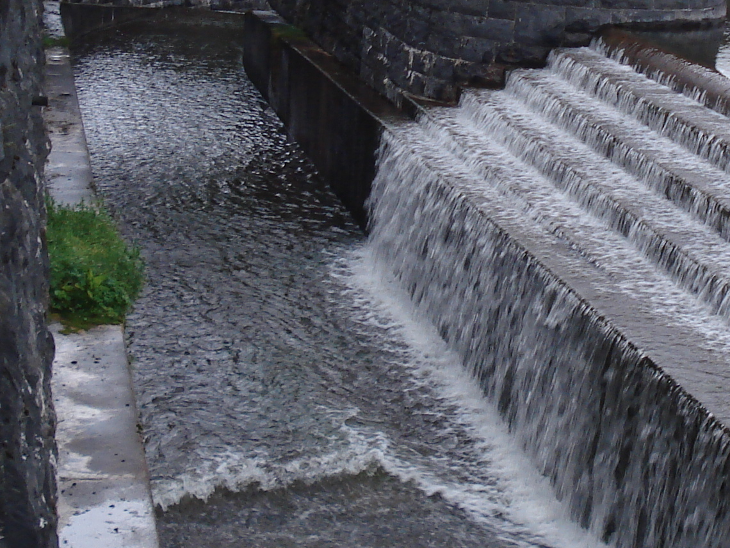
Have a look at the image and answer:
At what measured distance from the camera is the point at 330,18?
1930 centimetres

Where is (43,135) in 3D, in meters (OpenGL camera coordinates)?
(-2.26, 0.99, -10.33)

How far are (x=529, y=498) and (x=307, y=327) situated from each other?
327 cm

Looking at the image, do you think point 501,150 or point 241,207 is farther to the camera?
point 241,207

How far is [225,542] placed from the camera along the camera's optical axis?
7.80 m

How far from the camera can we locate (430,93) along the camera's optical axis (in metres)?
14.5

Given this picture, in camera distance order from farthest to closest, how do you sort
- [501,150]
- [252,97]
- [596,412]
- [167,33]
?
[167,33] > [252,97] > [501,150] > [596,412]

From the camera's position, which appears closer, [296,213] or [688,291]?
[688,291]

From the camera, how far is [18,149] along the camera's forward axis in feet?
16.9

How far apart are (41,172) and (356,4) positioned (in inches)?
359

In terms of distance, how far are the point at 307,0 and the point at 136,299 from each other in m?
10.8

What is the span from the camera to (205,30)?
81.5ft

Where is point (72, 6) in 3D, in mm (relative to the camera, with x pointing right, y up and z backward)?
(-5074, 4686, -25176)

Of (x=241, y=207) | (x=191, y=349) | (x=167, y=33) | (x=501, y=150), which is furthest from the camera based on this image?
(x=167, y=33)

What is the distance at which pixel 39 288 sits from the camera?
611 cm

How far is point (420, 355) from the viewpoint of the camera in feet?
34.9

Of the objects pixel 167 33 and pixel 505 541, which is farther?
pixel 167 33

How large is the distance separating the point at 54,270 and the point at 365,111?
6.67 metres

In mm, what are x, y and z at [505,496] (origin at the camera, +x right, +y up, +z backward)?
(835, -1309, -8364)

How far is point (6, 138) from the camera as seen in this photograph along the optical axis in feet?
14.4

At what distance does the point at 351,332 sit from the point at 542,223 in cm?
190

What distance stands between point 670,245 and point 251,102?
1181cm

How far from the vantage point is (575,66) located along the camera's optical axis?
13.3m
